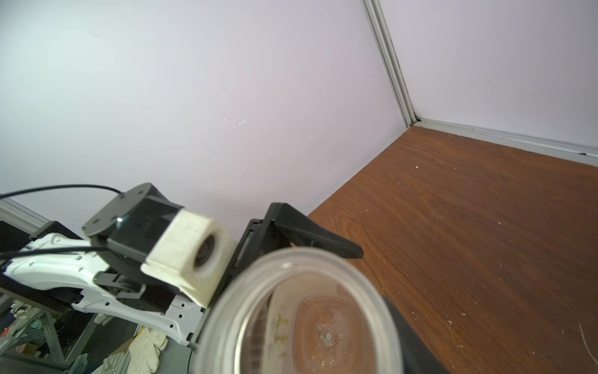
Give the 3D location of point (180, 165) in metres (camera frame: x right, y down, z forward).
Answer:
(-0.339, -0.056, 0.550)

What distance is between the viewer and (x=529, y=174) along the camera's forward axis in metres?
0.402

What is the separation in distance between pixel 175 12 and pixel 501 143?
0.770m

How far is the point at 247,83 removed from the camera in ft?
1.759

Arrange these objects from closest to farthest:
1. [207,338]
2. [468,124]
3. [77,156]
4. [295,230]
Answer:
[207,338], [295,230], [77,156], [468,124]

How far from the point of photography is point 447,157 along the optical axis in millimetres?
541

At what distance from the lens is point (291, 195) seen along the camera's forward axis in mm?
691

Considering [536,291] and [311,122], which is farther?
[311,122]

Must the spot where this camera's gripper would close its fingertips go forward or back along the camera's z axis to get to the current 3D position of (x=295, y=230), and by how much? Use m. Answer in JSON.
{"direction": "forward", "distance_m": 0.077}

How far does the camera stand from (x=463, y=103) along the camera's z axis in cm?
53.2

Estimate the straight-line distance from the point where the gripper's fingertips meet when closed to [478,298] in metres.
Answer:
0.363

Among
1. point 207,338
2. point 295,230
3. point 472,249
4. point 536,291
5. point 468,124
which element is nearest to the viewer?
point 207,338

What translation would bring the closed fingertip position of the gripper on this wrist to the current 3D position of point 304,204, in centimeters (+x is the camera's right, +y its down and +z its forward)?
(-1.7, 0.3, 62.4)

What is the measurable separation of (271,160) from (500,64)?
55.0cm

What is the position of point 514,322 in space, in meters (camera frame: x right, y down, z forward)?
(0.280, 0.172, 0.286)

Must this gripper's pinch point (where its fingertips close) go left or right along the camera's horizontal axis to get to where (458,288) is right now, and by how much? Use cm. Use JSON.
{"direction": "right", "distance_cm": 24.5}

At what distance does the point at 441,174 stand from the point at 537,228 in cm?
20.7

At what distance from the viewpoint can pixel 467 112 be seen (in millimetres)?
539

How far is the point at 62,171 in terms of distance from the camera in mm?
474

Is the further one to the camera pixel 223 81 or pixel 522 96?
pixel 223 81

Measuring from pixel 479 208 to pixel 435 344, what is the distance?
253mm

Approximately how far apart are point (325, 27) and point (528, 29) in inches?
16.17

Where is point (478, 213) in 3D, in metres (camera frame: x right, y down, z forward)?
(0.328, 0.046, 0.406)

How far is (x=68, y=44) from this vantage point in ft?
1.341

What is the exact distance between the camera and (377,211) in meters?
0.553

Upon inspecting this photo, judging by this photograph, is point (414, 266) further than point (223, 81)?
No

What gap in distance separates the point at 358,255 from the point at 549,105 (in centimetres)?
48.3
